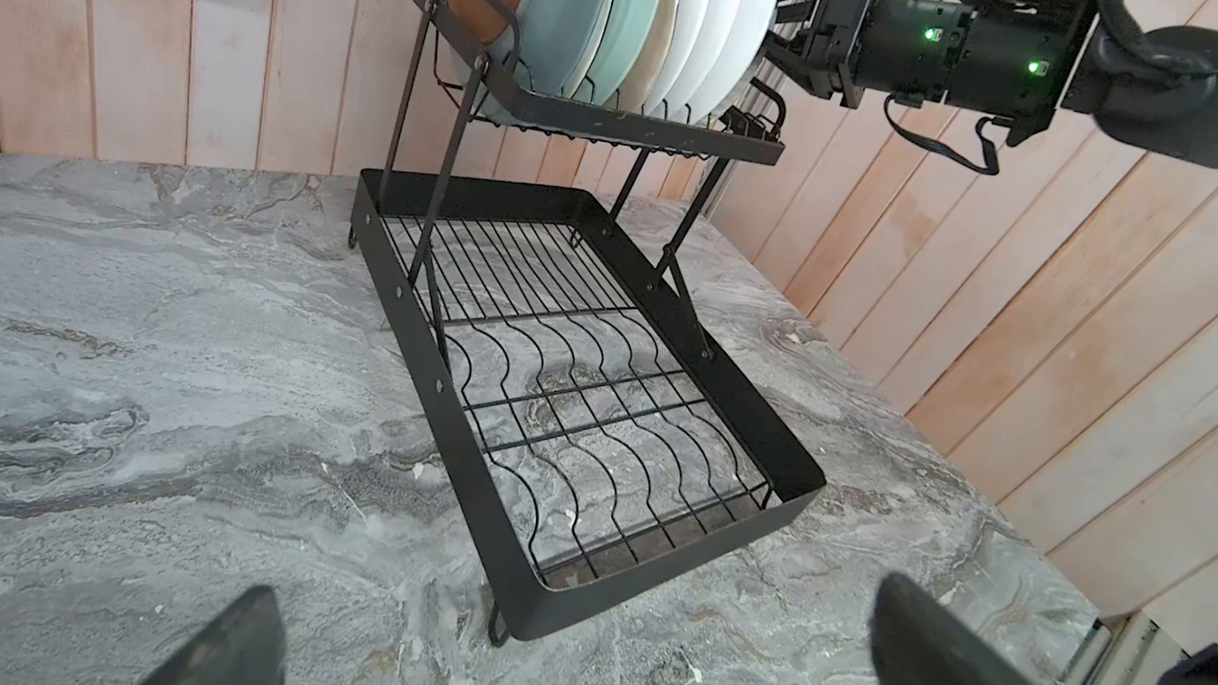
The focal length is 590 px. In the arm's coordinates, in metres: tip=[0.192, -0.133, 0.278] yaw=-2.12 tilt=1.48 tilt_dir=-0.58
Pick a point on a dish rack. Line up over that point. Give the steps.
Dish rack: pixel (620, 457)
Where the gripper would land: below the image
Gap right in the image: about 0.142 m
Gap up in the image: about 0.297 m
Image right, in the arm's axes = (cos(yaw), sin(yaw)) = (cos(-2.12), sin(-2.12)) = (-0.522, -0.853)
Image up, in the arm's axes = (-sin(yaw), cos(yaw)) = (0.853, -0.522)
Move = gap right * image right + gap up * image up = 0.142 * (-0.522, -0.853) + 0.297 * (0.853, -0.522) = (0.179, -0.276) m
Goal = tip + move = (0.192, -0.133) + (0.179, -0.276) = (0.371, -0.409) m
Length of the move = sqrt(0.179^2 + (-0.276)^2) = 0.329 m
Lined up to begin with (within 0.02 m)? 0.329 >= 0.02, so no
